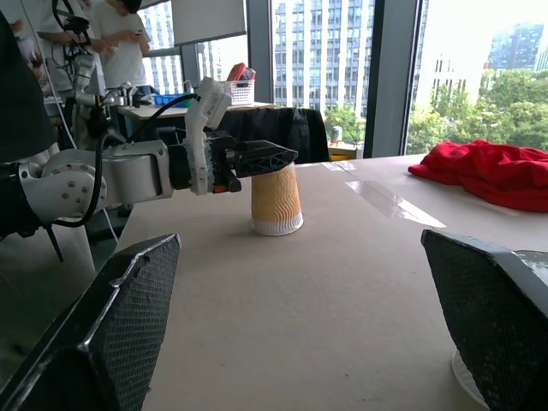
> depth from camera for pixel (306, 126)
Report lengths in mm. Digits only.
1097
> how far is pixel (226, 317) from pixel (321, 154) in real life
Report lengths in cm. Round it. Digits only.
89
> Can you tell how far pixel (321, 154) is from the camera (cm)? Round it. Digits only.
112
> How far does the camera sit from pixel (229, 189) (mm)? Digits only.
372
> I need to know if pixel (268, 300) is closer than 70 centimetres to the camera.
yes
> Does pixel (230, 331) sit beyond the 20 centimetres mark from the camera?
yes
